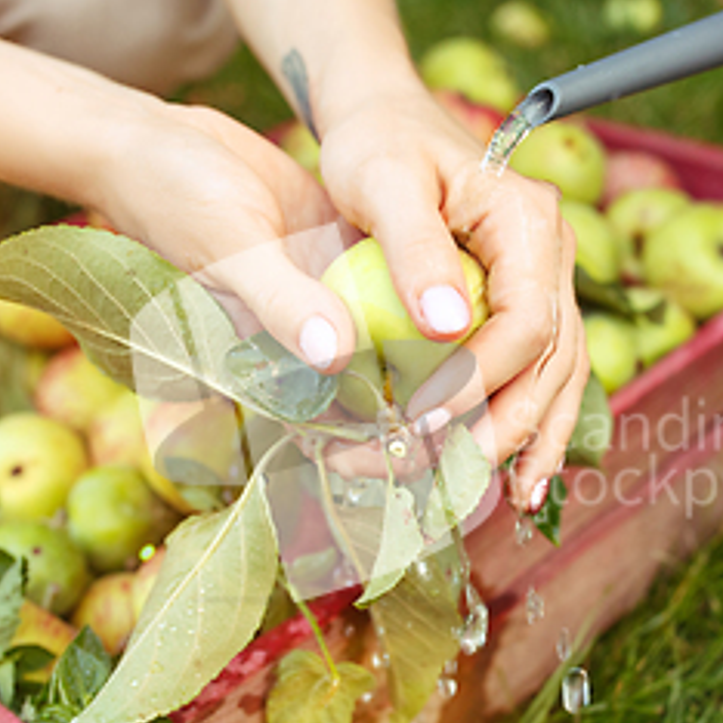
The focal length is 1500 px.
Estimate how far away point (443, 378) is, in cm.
56.4
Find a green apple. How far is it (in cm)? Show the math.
Location: (390, 329)
Edges: (375, 415), (381, 248)
Apparent size = sqrt((381 - 375)^2 + (415 - 248)^2) = 167 px
Actual size ≈ 6.5 cm
Distance = focal length * actual size / apparent size = 1500 * 6.5 / 167 = 58.4 cm
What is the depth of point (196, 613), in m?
0.548
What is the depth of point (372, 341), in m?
0.583
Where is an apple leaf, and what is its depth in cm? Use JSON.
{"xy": [115, 307], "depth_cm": 54.9}
